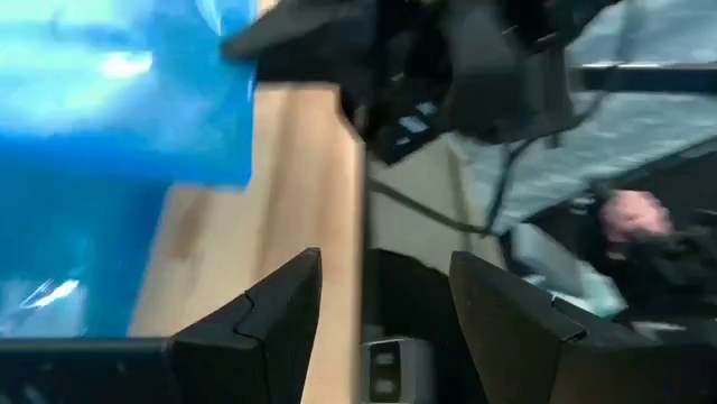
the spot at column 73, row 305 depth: 17.3 centimeters.
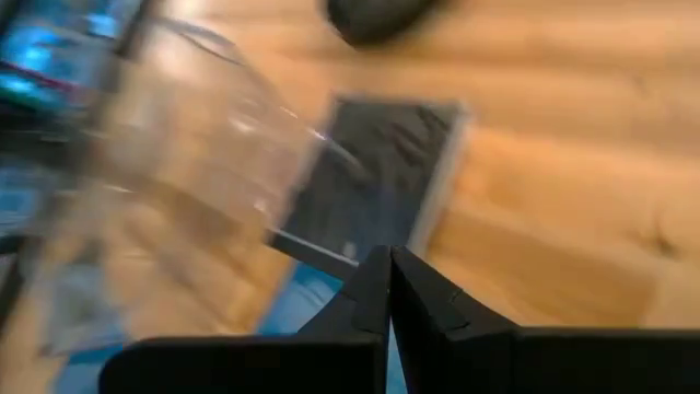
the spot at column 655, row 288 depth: 16.3 centimeters.
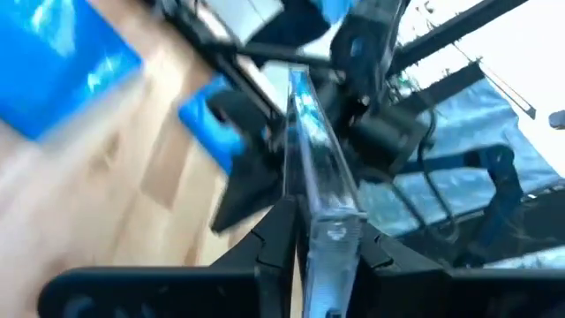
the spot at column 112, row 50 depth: 31.9 centimeters.
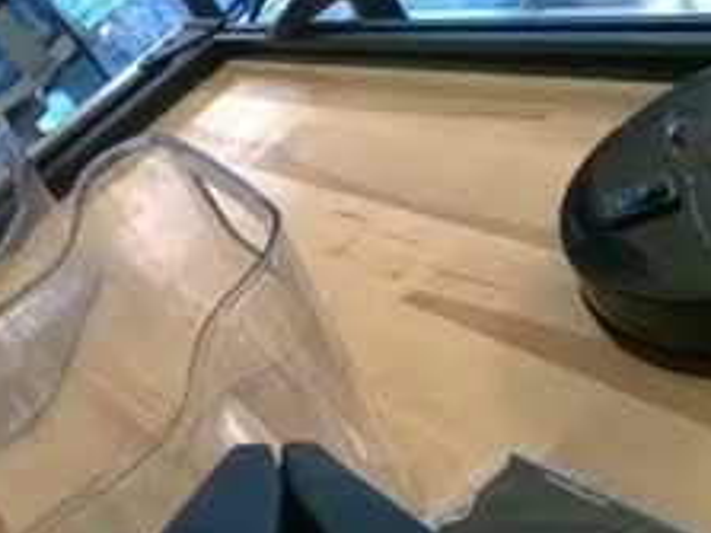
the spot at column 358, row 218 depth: 47.3 centimeters.
